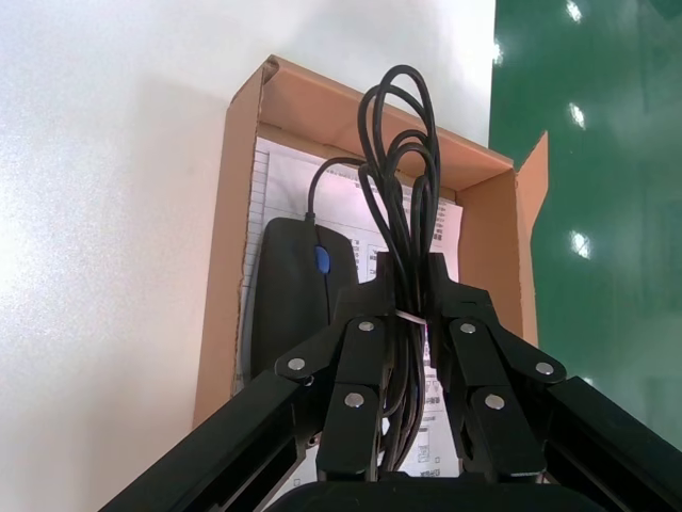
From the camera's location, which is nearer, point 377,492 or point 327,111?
point 377,492

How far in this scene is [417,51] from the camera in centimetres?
31.9

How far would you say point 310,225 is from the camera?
0.237 m

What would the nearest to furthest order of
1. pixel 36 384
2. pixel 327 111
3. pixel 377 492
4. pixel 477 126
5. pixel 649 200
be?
pixel 377 492 < pixel 36 384 < pixel 327 111 < pixel 477 126 < pixel 649 200

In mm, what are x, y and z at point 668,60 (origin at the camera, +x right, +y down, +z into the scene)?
(1792, -1074, 2376)

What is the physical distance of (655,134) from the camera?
84.07 inches

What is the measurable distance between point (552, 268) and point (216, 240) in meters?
1.551

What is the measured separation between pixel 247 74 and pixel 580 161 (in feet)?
5.995

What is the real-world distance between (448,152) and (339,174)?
63mm

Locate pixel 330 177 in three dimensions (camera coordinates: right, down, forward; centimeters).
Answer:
(-0.5, -4.3, 26.0)

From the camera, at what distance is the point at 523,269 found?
0.902ft

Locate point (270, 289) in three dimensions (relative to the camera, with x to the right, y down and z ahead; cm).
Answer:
(-3.2, 1.6, 22.1)

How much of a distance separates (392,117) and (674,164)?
2571mm

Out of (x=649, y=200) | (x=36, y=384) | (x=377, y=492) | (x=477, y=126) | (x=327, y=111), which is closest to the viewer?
(x=377, y=492)

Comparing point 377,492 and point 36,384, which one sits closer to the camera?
point 377,492

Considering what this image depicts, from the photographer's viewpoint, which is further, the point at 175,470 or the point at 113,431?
the point at 113,431

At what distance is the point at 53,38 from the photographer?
210 mm

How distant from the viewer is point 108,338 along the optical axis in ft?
0.648

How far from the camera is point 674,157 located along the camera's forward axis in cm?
219.0

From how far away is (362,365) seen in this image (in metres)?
0.098

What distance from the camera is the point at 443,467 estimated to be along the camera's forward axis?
259 millimetres

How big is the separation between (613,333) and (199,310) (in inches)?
72.04

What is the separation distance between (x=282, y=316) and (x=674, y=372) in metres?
2.205
